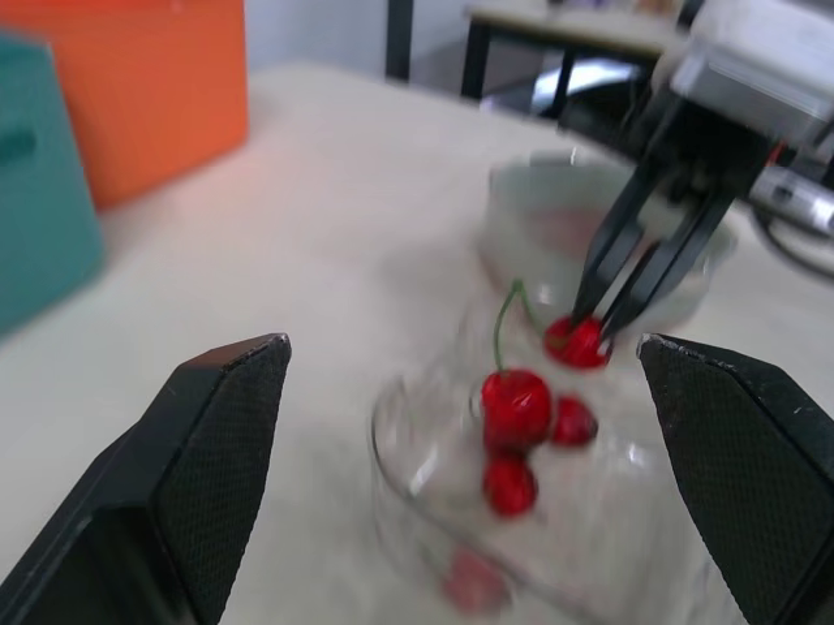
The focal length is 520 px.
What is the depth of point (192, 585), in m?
0.062
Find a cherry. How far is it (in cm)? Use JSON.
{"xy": [511, 487], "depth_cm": 25.5}
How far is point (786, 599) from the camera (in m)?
0.062
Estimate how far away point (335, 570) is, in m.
0.234
